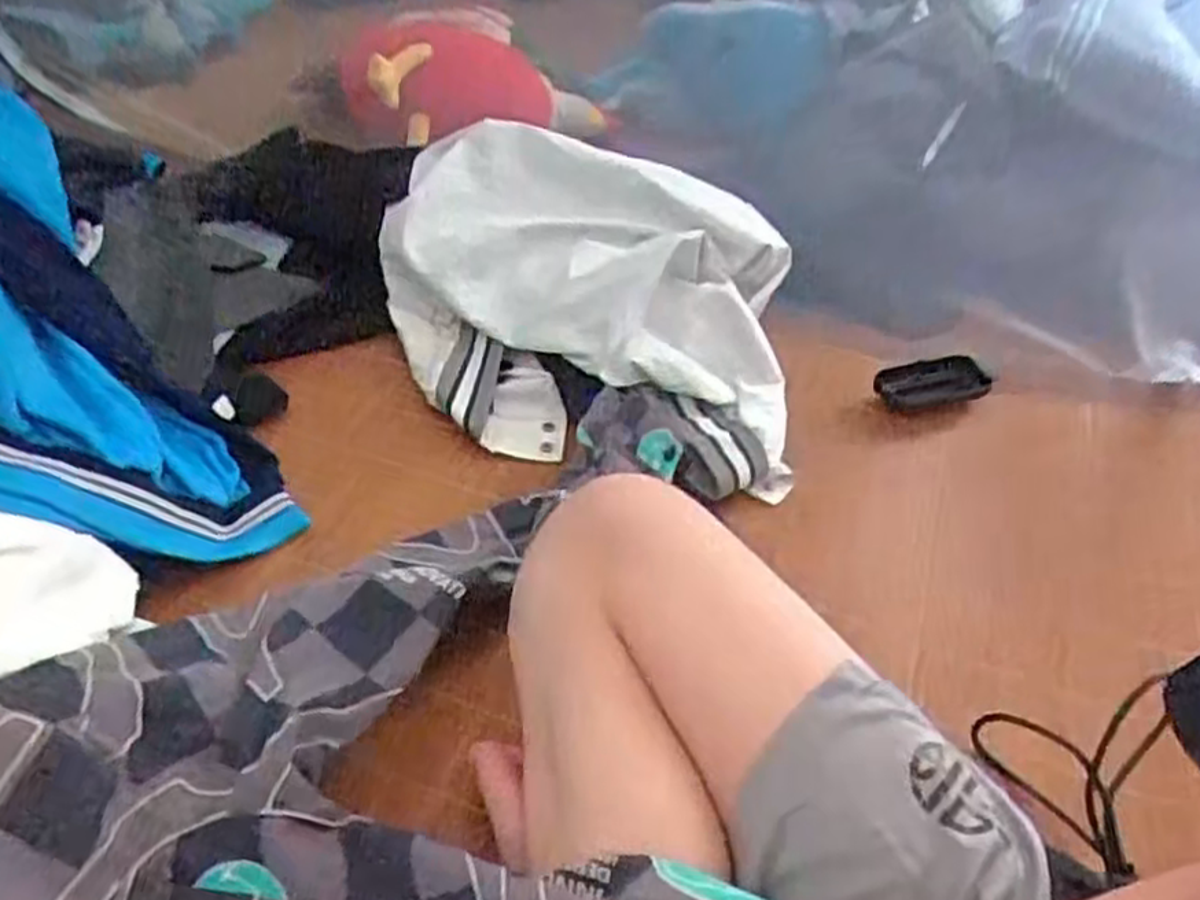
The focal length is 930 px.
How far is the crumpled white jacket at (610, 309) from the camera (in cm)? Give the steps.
Opposite edges: (381, 265), (791, 265)
True span ≈ 38.0 cm
Span in the image = 791 - 381 = 410 px
Depth = focal length × true span / span in the image = 930 × 38.0 / 410 = 86.2 cm
